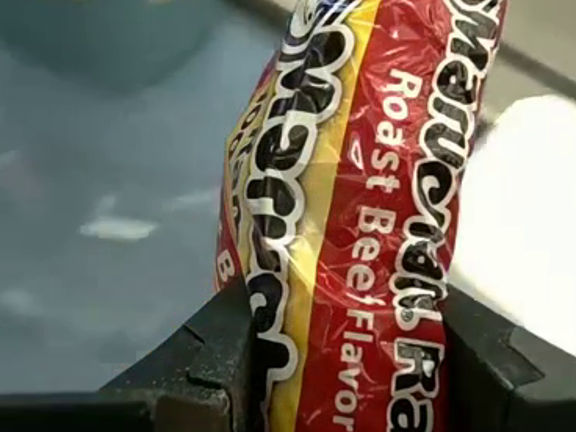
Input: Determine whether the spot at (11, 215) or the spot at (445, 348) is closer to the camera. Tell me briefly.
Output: The closer one is the spot at (445, 348).
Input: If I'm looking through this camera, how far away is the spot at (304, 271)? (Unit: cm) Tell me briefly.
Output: Approximately 7.5 cm.
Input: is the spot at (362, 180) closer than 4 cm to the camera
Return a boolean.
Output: False
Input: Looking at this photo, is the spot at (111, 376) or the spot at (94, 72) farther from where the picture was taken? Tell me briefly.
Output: The spot at (94, 72), I'd say.
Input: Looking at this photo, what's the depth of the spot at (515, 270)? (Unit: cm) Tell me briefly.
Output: About 30.8 cm.
